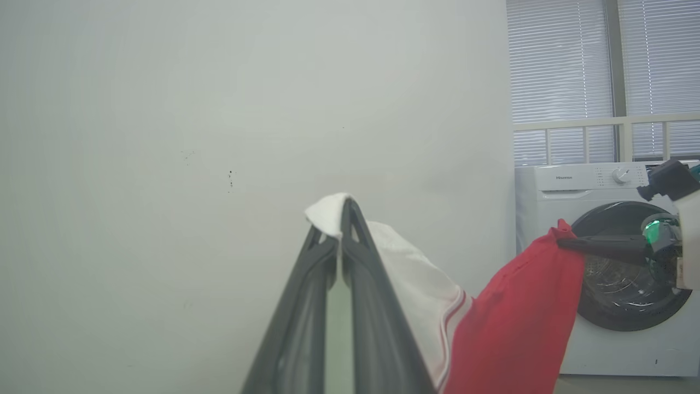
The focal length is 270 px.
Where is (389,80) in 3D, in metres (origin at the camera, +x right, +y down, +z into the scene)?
(0.112, -0.305, 0.755)

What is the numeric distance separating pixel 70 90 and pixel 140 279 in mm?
393

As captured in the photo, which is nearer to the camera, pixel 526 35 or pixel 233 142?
pixel 233 142

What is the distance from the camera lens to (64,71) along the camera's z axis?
490 mm

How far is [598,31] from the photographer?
3.981 ft

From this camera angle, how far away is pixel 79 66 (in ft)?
1.637

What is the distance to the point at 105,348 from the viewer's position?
0.460 m

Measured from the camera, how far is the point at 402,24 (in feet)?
2.527

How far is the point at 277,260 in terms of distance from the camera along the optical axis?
0.619 meters

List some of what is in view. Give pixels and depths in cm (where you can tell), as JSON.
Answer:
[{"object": "pale wall", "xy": [219, 109], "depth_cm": 58.2}, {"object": "white washing machine", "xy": [547, 186]}]

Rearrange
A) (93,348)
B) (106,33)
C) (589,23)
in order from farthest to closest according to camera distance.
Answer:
(589,23) → (106,33) → (93,348)

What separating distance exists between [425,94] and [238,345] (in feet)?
2.636

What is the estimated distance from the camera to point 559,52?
4.096ft

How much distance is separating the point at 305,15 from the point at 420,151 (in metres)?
0.475

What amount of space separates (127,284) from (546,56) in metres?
1.770

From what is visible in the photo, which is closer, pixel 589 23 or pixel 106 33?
pixel 106 33

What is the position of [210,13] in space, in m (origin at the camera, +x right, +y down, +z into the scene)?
(-0.315, -0.397, 0.595)

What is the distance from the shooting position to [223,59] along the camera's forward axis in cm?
60.2
